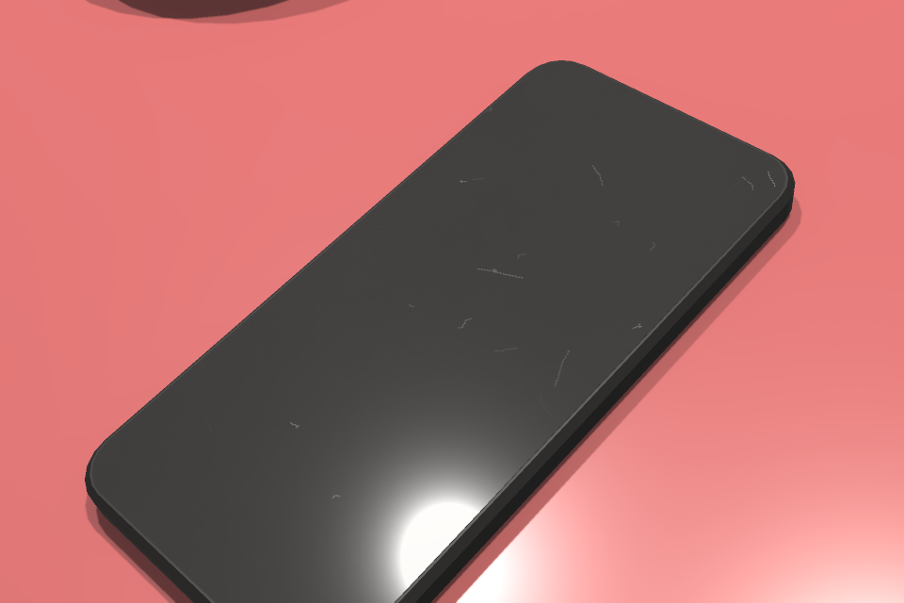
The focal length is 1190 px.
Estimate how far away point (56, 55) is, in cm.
31.4
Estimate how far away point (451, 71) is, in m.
0.289
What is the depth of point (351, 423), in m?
0.220
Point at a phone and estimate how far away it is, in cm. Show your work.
Position in the image: (441, 350)
Opposite edges: (184, 593), (718, 129)
Apparent size = sqrt((718 - 184)^2 + (593 - 129)^2) = 707 px
Real size ≈ 14.3 cm
Distance = focal length * real size / apparent size = 1190 * 14.3 / 707 = 24.1 cm
